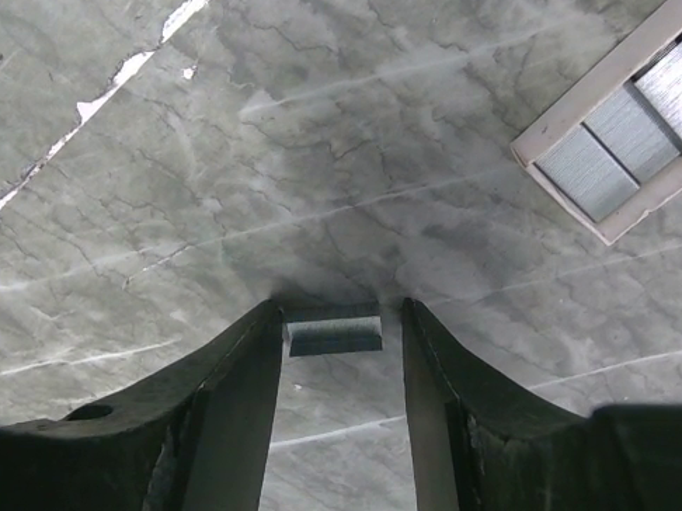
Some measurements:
Q: camera to the point at column 296, row 275 distance pls
[mm]
A: 145 mm
Q: If you measured straight from the point at column 679, row 216 to the point at column 270, row 58 with a ruler, what would you get? [mm]
A: 105 mm
Q: Please tell me the depth of the point at column 156, row 316 as seen from the camera. [mm]
A: 154 mm
Q: If I drew a straight line from the point at column 296, row 275 to the point at column 180, row 308, how long would it be? [mm]
A: 34 mm
